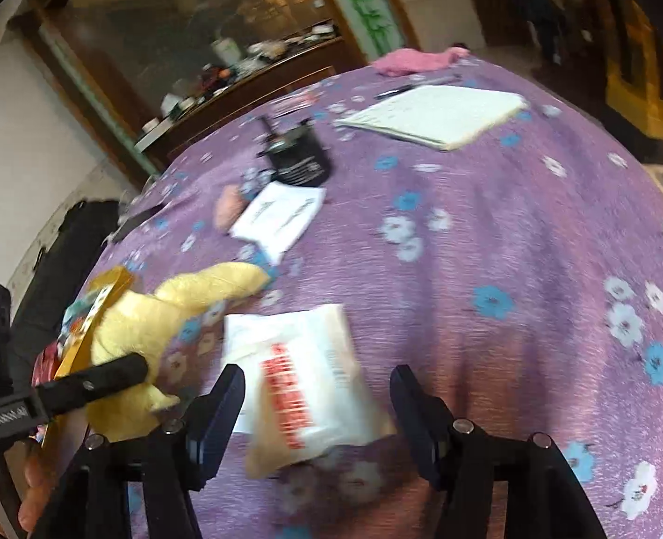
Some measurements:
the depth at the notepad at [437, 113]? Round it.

29 cm.

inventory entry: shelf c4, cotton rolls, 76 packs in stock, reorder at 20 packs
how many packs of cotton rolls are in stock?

there are 76 packs in stock.

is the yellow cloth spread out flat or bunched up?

bunched up and twisted

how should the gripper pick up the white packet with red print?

close the jaws gently on its sides so the soft packet doesn't get crushed or torn.

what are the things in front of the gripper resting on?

they're on a surface covered with a purple cloth that has blue and white flowers.

